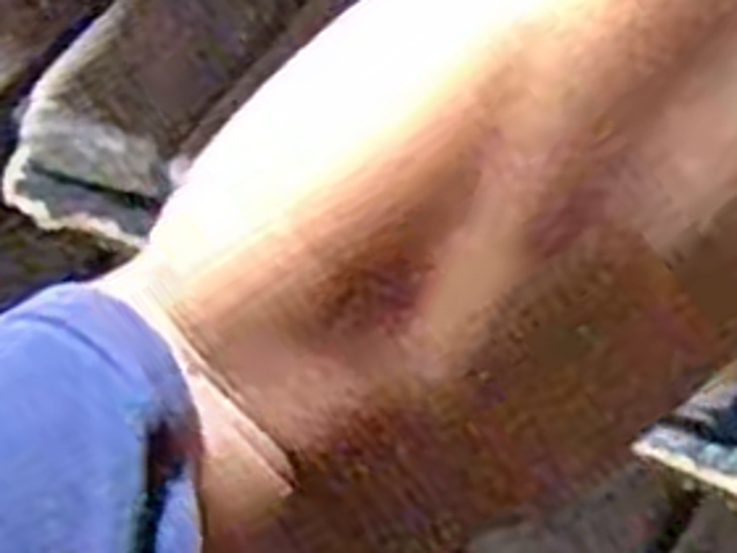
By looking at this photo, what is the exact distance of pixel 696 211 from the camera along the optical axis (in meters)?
0.287

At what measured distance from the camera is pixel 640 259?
293mm

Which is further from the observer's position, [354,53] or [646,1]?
[354,53]

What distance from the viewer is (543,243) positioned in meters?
0.293

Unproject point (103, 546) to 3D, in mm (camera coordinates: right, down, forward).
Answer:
(-43, 44, 287)

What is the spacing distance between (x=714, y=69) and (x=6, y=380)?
12.7 centimetres

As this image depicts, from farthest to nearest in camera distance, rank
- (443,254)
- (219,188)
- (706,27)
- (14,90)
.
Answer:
(14,90) > (219,188) > (443,254) > (706,27)

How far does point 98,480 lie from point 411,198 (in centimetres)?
7.1

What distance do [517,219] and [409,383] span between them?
1.45 inches

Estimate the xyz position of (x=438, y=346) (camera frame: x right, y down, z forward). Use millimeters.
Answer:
(12, 12, 305)

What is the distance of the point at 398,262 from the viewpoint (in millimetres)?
304

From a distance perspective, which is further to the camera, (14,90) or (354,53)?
(14,90)

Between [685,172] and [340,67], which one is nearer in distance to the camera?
[685,172]

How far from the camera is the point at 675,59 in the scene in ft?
0.898

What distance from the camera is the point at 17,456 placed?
0.289 metres

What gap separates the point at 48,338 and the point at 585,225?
3.74 inches

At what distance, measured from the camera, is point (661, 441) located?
555 mm

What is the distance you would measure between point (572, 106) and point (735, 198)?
30 mm

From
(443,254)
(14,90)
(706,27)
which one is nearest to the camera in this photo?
(706,27)

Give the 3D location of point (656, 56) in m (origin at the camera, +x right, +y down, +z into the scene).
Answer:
(0.044, -0.033, 0.275)

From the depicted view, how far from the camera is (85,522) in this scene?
0.941 ft

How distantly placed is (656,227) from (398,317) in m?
0.047

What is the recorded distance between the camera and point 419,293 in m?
0.304
